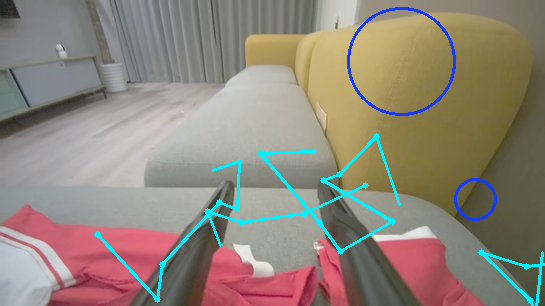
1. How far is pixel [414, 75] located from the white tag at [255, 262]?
About 41.8 cm
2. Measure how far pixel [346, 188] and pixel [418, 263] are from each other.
About 37.2 cm
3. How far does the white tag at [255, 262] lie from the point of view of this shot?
About 24.2 cm
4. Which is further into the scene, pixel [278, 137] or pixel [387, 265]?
Pixel [278, 137]
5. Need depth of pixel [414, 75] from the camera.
About 37.8 cm
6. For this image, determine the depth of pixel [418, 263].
About 20.9 cm
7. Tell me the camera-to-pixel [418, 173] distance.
About 46.8 cm
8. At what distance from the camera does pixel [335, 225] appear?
About 8.1 cm
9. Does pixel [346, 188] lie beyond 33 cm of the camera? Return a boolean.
True
